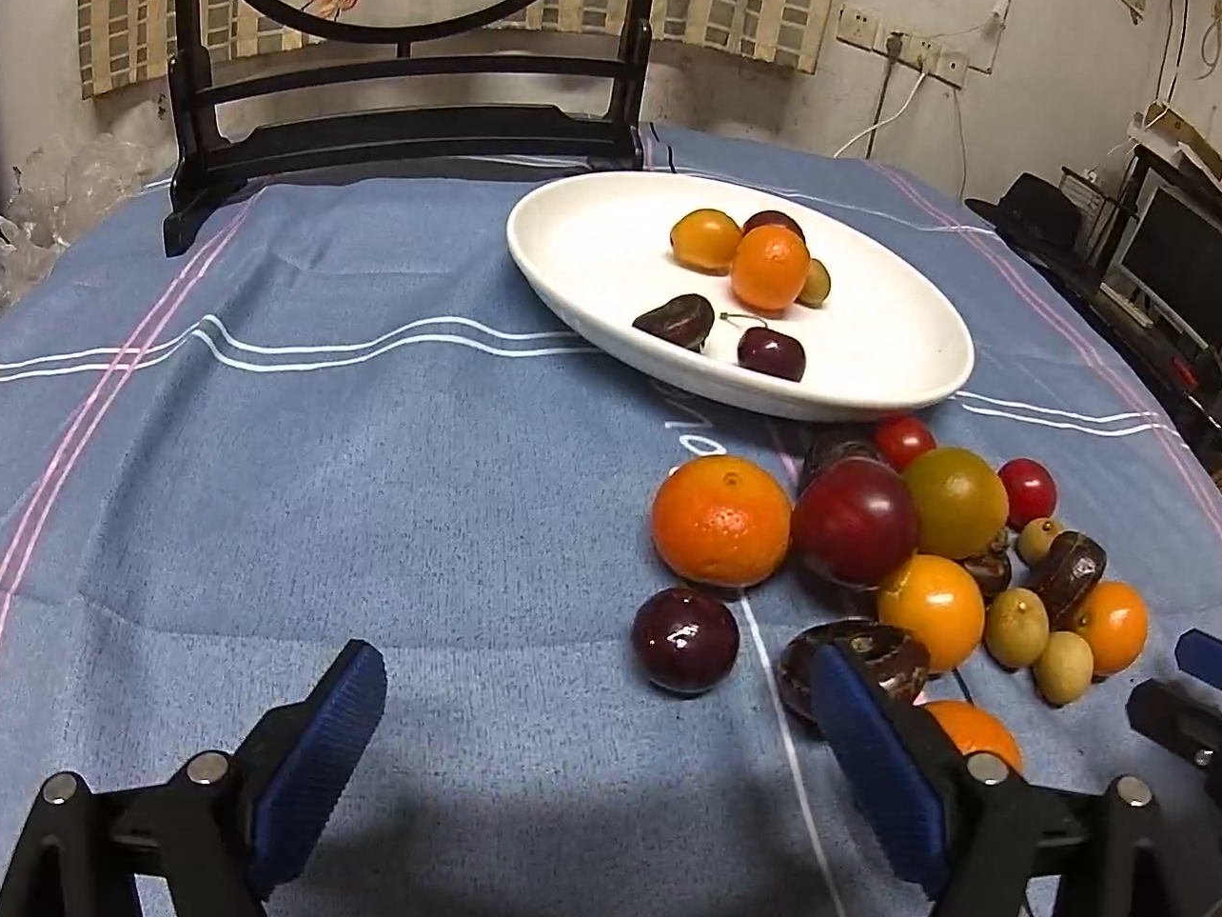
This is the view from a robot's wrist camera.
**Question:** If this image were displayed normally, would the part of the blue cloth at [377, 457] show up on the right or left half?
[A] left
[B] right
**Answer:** [A]

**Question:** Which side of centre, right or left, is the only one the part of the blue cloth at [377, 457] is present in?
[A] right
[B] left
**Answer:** [B]

